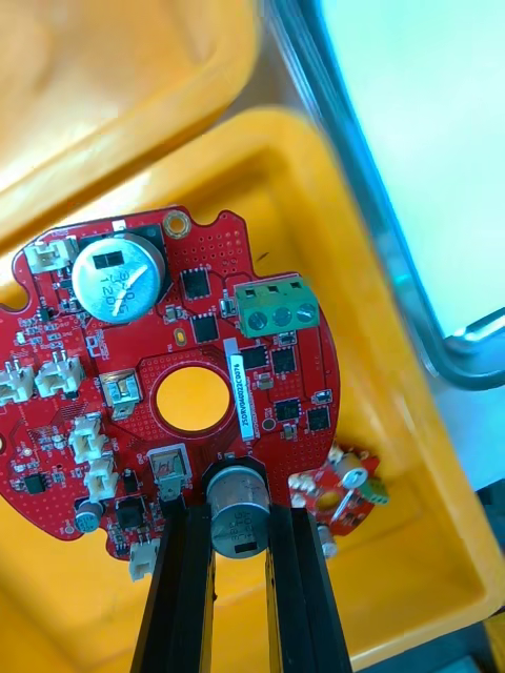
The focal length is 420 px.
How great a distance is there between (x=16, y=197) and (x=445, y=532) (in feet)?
0.951

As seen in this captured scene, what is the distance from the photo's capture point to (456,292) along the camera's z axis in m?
0.243

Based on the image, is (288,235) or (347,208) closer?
(347,208)

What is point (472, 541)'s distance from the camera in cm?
22.4

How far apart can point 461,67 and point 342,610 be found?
1.082 ft

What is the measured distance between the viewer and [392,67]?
20.6cm

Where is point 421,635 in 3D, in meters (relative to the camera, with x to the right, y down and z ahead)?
(0.108, 0.187, 0.246)

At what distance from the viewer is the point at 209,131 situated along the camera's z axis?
6.00 inches

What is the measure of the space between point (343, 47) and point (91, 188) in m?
0.144

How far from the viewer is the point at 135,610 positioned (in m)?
0.309

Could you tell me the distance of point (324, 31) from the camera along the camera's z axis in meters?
0.198

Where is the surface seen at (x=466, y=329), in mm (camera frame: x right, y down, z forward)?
(136, 2, 250)

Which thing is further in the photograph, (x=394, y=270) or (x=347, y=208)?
(x=394, y=270)

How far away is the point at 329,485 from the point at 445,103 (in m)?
0.234

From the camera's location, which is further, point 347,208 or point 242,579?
point 242,579

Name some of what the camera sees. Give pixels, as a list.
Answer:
- board (168, 358)

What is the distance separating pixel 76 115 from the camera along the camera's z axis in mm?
206

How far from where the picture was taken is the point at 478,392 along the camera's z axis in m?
0.270
